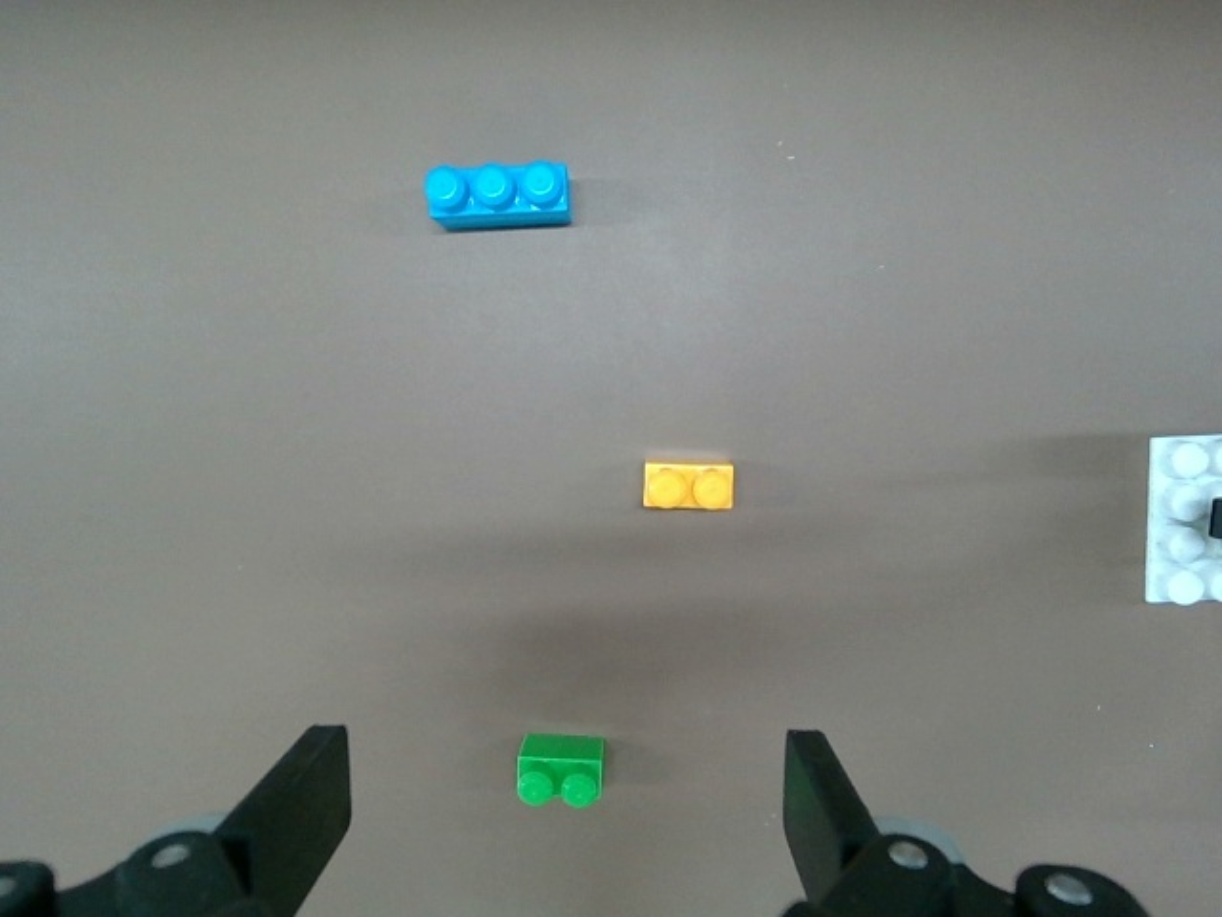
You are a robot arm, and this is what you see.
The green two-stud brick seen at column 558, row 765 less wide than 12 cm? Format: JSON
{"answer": true}
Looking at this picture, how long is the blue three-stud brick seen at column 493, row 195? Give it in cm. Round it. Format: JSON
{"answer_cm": 9}
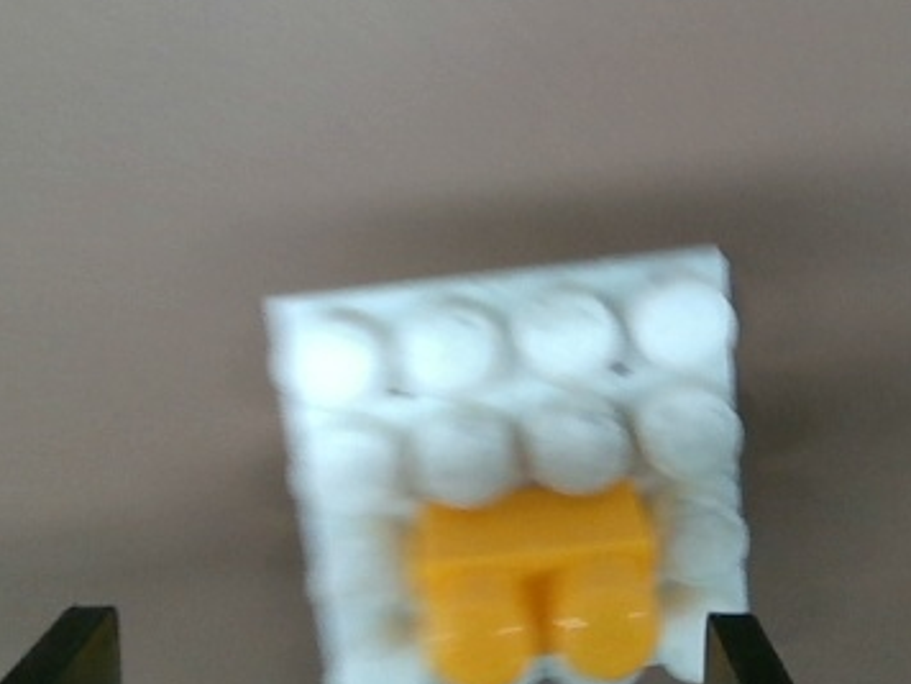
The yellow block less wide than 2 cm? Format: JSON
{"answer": false}
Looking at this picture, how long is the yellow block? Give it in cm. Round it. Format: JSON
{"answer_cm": 6}
